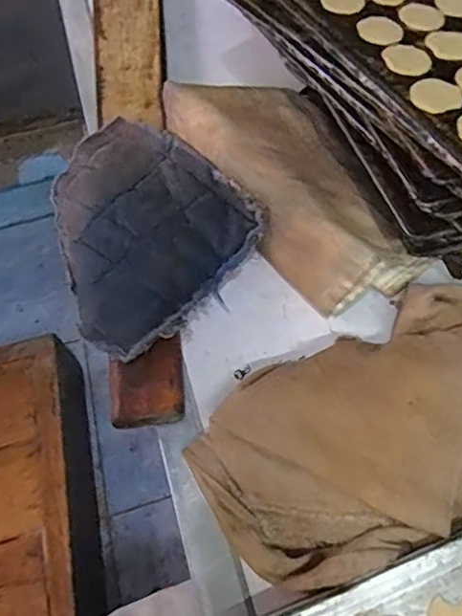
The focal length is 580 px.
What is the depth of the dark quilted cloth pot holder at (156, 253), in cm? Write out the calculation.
Edges: (221, 172), (80, 333)
Real size ≈ 16.7 cm
Apparent size = √((221 - 80)² + (333 - 172)²) = 214 px
Depth = focal length × real size / apparent size = 580 × 16.7 / 214 = 45.3 cm
